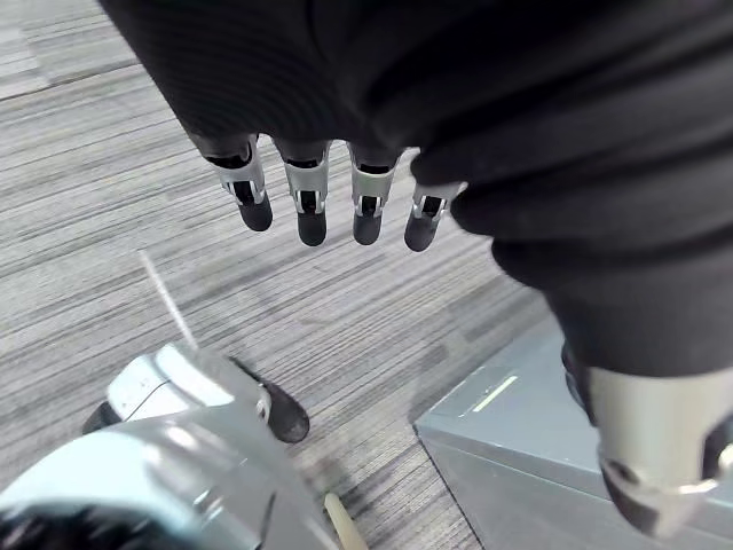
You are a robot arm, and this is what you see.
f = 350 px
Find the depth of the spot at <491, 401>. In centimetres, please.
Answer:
Somewhere near 51.2 centimetres.
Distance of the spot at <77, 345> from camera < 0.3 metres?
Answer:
no
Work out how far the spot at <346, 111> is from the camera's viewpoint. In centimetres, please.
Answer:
It's 7.5 centimetres away.
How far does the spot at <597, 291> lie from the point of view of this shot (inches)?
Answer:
Around 2.4 inches.
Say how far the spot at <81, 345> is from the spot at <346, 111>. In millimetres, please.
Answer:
Roughly 615 millimetres.
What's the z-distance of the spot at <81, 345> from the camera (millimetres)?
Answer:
Approximately 504 millimetres.
